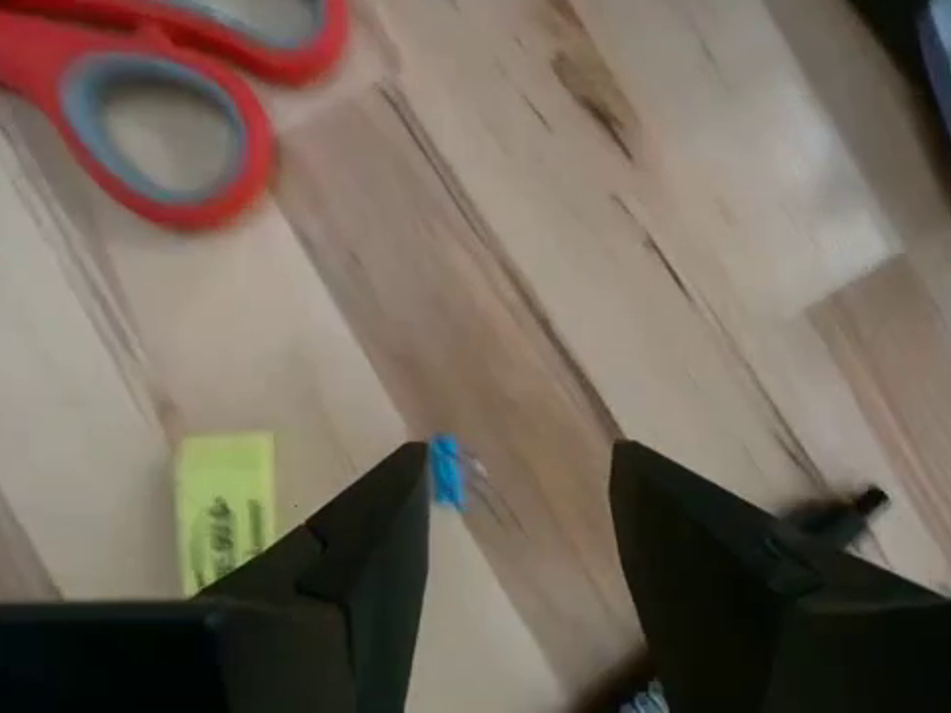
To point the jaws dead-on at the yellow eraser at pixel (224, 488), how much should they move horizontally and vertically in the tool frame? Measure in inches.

2.6 in left / 0.9 in down

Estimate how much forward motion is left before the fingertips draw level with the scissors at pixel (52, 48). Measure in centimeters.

6.1 cm

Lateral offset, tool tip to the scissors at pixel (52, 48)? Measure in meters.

0.104 m left

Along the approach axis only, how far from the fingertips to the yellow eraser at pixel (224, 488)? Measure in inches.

1.1 in

